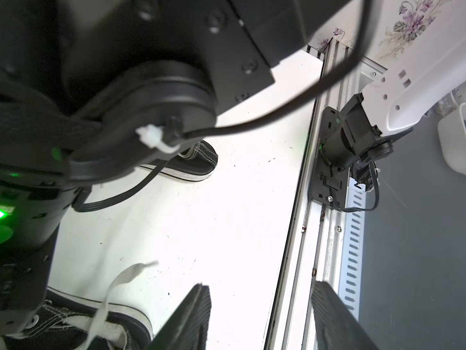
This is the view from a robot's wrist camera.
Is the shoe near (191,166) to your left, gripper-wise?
yes

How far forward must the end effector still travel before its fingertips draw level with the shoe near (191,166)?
0.204 meters

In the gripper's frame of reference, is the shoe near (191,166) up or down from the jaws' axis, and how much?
down by 0.042 meters

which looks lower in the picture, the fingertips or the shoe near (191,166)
the fingertips

